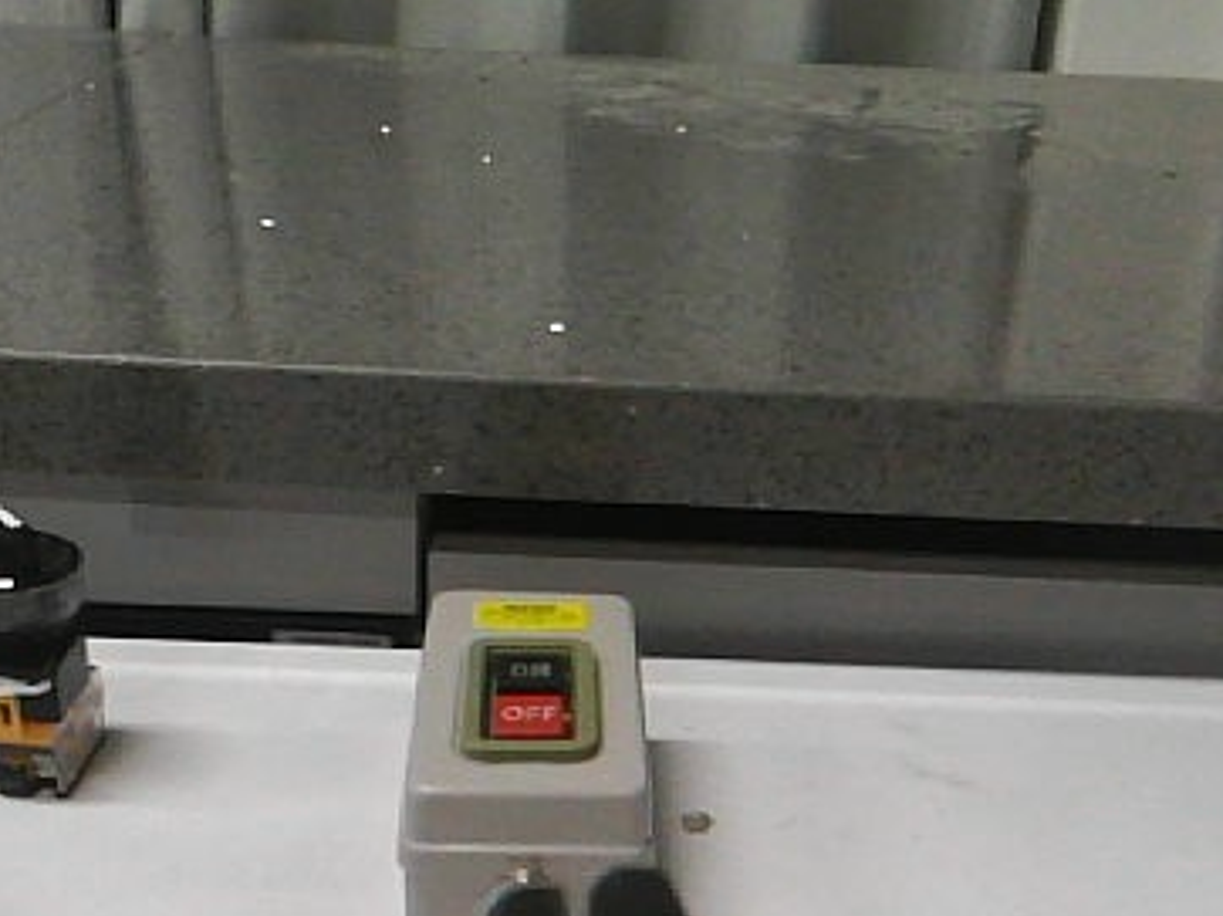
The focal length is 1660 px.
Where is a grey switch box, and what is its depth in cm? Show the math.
Location: (532, 741)
Endpoints: (410, 774), (646, 774)
Size in pixels = 646 - 410 = 236 px
Physical size ≈ 5.5 cm
Distance from the camera = focal length · physical size / size in pixels = 1660 · 5.5 / 236 = 38.7 cm
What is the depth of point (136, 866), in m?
0.427
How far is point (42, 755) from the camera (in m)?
0.446
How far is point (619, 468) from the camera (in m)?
0.506
